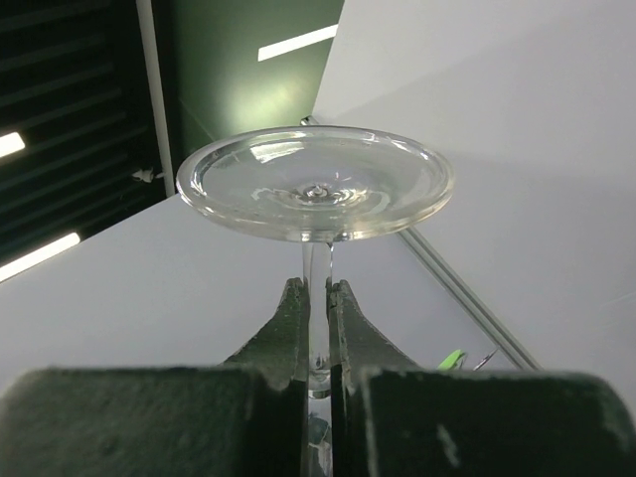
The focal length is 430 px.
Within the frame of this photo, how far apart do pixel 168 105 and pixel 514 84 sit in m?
1.88

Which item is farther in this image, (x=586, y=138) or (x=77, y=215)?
(x=77, y=215)

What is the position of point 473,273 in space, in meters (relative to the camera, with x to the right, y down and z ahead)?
(0.326, 0.074, 0.890)

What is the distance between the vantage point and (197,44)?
179.2 centimetres

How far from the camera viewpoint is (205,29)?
5.648 feet

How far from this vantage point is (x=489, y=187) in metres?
0.75

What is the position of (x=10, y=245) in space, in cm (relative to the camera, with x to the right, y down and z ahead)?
(-162.2, 4.0, 228.3)

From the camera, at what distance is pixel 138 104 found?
7.157 feet

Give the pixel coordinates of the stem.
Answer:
[317, 266]

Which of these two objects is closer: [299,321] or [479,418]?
[479,418]

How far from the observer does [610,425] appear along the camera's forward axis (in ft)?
0.10

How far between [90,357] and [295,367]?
2.585 ft

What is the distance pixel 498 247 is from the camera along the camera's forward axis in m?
0.80

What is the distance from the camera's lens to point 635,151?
54.0 cm

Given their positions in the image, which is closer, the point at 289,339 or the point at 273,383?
the point at 273,383

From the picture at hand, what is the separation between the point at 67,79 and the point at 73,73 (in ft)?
0.13

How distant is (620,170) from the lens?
0.56 meters

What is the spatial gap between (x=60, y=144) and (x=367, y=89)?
5.877 feet
